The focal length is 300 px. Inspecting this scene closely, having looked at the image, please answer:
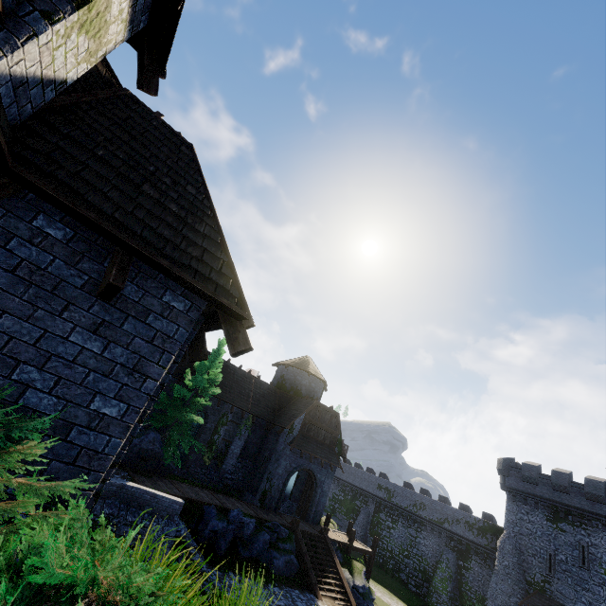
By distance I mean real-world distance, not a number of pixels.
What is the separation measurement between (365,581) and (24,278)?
92.4 ft

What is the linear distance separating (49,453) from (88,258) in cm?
219

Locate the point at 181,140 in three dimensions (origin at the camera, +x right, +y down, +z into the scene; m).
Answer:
(-2.45, -3.27, 6.11)

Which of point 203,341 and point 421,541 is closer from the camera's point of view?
point 203,341

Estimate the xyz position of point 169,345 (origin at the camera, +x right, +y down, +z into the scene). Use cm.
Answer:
(-180, 57, 407)

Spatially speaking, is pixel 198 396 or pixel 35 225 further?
pixel 198 396

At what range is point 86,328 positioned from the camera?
3.57 meters

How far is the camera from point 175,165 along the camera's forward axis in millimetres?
5312

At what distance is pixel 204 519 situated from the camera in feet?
57.4

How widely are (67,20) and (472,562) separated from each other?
49.9m

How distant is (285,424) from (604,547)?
29.6m

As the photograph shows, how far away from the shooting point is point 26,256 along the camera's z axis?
3344 mm

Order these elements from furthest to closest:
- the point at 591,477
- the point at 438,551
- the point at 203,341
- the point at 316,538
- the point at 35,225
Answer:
the point at 438,551 → the point at 591,477 → the point at 316,538 → the point at 203,341 → the point at 35,225

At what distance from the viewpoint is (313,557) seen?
66.5 feet

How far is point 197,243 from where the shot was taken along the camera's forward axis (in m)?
4.43

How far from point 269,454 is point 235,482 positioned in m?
3.39

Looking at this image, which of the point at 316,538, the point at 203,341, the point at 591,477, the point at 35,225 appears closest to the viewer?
the point at 35,225

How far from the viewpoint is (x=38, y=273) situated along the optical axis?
11.1 feet

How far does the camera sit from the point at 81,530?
2.66 metres

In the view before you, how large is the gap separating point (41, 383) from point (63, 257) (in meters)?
1.43

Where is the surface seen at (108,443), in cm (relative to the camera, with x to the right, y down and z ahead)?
(-227, 164, 354)

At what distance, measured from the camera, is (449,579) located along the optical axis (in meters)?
34.3

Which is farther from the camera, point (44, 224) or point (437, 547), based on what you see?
point (437, 547)
